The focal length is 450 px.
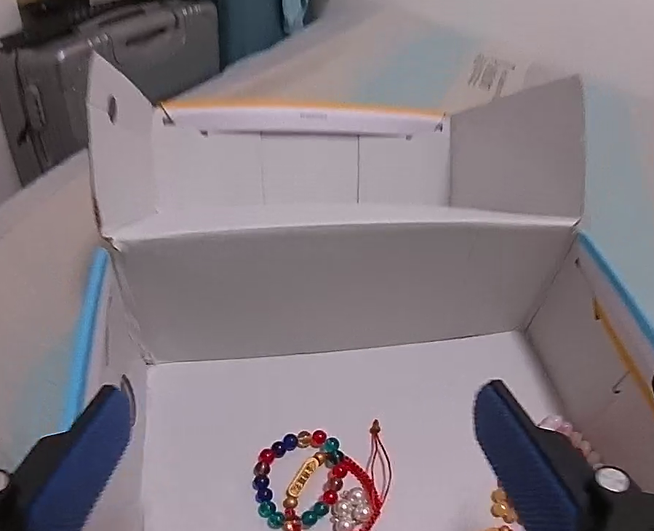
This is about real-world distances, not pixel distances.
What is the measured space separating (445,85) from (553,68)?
466mm

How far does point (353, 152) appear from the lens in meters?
0.491

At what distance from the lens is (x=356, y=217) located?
27.2 centimetres

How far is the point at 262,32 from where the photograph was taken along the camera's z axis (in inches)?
39.54

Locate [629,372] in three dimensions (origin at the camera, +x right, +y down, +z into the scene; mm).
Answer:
(208, 72, 249)

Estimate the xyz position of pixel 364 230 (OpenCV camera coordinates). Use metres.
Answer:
(0.023, -0.021, 0.274)

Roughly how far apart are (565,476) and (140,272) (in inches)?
9.79

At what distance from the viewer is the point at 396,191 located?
0.508m

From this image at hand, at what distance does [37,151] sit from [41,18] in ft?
0.838

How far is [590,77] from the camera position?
1050 mm

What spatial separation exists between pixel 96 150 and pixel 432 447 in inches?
11.54

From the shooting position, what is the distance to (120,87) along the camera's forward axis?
0.950 feet

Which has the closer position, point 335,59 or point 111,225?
point 111,225

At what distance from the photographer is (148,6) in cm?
76.2

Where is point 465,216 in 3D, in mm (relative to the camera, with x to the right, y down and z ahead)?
(94, -33, 293)

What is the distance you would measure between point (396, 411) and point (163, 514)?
17.6cm

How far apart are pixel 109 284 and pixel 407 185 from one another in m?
0.367

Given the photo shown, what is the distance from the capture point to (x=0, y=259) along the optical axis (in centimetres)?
37.0

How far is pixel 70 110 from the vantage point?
1.999 feet

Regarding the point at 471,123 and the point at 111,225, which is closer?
the point at 111,225

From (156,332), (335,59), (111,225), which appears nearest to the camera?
(111,225)

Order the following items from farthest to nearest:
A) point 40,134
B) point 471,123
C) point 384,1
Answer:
point 384,1 > point 40,134 > point 471,123

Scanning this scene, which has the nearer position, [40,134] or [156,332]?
[156,332]
